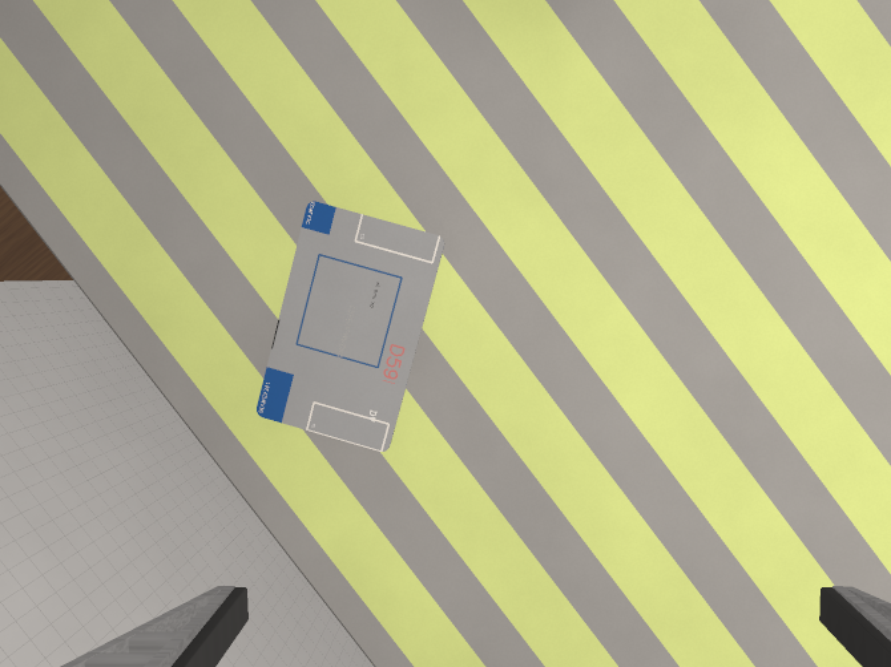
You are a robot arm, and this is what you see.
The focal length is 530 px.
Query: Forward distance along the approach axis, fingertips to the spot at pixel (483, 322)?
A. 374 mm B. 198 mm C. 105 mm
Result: C. 105 mm
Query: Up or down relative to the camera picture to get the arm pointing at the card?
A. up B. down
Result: A. up
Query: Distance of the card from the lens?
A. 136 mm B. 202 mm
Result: B. 202 mm
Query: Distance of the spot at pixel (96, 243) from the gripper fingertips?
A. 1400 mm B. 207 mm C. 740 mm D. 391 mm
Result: B. 207 mm
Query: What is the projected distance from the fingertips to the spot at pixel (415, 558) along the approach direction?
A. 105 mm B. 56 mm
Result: A. 105 mm
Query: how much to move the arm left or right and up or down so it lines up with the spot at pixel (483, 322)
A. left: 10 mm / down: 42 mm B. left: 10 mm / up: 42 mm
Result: B. left: 10 mm / up: 42 mm
